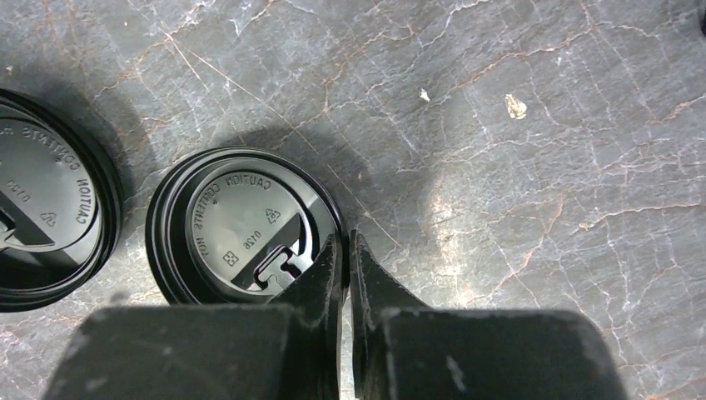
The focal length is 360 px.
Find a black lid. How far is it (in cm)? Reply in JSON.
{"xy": [60, 182], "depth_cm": 14.8}
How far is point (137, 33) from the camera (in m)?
0.142
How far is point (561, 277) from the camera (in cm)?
15.4
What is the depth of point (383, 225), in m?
0.156
